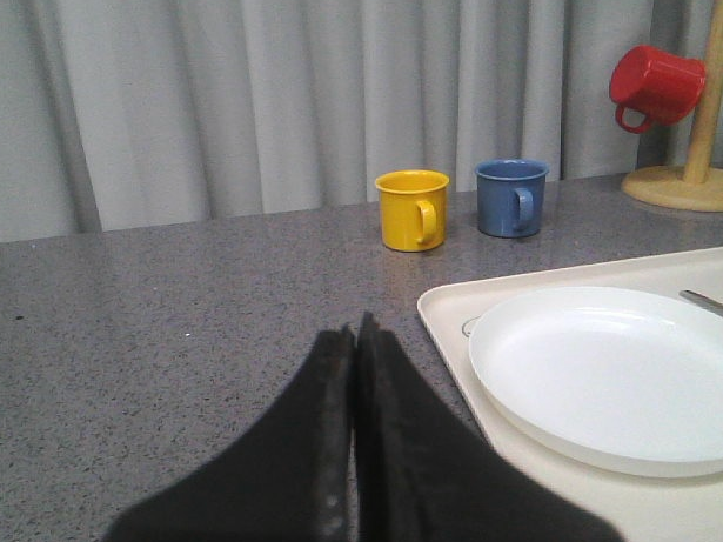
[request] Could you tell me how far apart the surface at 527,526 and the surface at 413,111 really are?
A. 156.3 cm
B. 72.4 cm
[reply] B
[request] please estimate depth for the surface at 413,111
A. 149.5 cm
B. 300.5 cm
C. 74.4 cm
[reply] C
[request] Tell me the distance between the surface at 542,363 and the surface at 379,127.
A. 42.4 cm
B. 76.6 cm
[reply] A
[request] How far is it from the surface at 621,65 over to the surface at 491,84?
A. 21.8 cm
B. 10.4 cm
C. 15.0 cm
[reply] C
